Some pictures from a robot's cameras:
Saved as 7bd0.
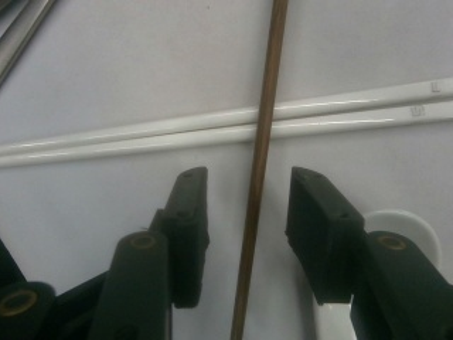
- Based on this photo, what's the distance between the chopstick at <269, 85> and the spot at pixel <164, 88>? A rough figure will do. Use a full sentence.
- The Euclidean distance from the chopstick at <269, 85> to the spot at pixel <164, 88> measures 0.05m.
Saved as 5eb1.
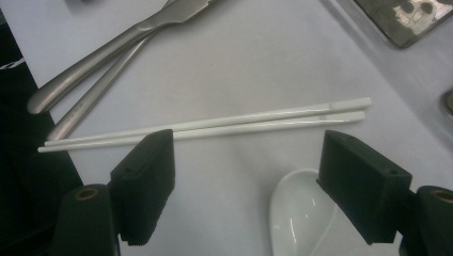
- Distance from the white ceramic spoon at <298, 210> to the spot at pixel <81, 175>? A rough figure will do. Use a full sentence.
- The spot at pixel <81, 175> and the white ceramic spoon at <298, 210> sit about 0.16m from each other.
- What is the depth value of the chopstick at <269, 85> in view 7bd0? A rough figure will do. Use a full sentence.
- The chopstick at <269, 85> in view 7bd0 lies at roughly 0.13m from the camera.
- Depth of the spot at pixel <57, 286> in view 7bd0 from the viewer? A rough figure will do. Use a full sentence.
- The spot at pixel <57, 286> in view 7bd0 lies at roughly 0.13m from the camera.
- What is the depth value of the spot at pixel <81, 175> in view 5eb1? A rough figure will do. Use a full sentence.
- The distance from the camera to the spot at pixel <81, 175> in view 5eb1 is 0.17m.
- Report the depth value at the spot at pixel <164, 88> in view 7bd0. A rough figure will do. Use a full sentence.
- Relative to the camera, the spot at pixel <164, 88> in view 7bd0 sits at a depth of 0.13m.
